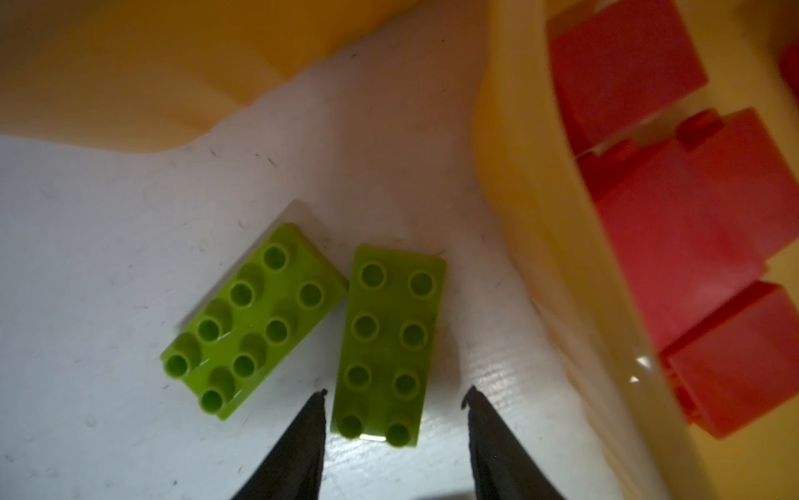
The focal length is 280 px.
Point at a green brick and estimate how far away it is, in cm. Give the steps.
Location: (284, 290)
Edge pixels: (189, 387), (319, 252)
Apparent size = √((319 - 189)² + (387 - 252)²) = 187 px
Actual size ≈ 6.5 cm
Depth = focal length × actual size / apparent size = 280 × 6.5 / 187 = 9.7 cm
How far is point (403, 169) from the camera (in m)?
0.102
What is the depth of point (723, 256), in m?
0.067
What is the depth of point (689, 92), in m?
0.079
